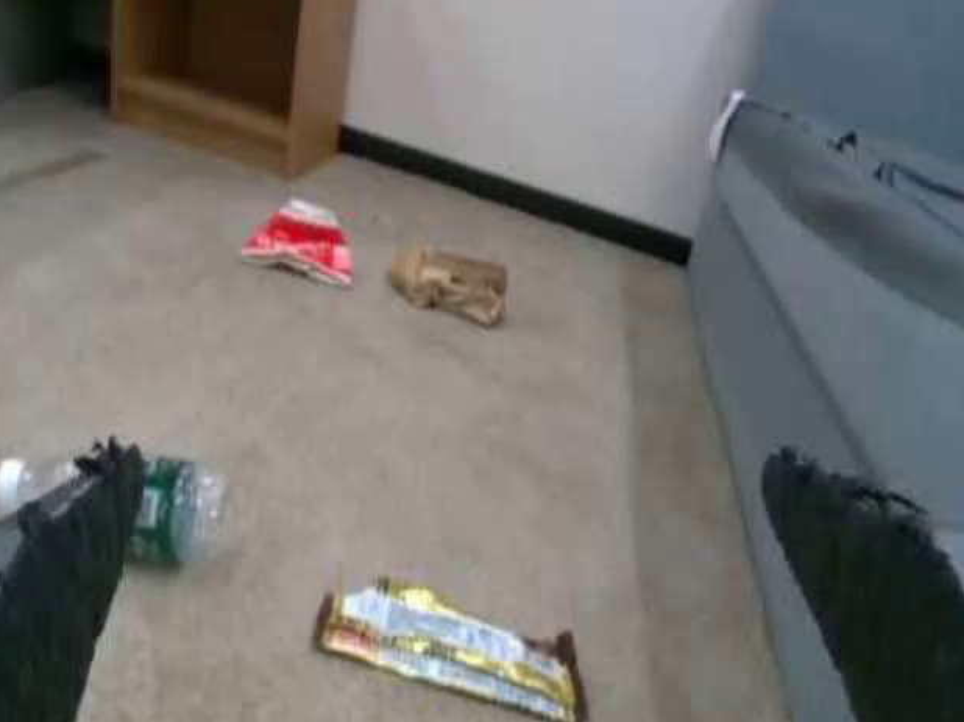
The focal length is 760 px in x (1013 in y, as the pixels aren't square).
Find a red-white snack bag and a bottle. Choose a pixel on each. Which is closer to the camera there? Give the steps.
Red-white snack bag: at (306, 242), depth ≈ 116.1 cm
Bottle: at (175, 530), depth ≈ 57.3 cm
Depths: 57.3 < 116.1
Answer: bottle
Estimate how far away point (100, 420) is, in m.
0.736
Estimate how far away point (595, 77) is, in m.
1.613
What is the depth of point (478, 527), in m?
0.743
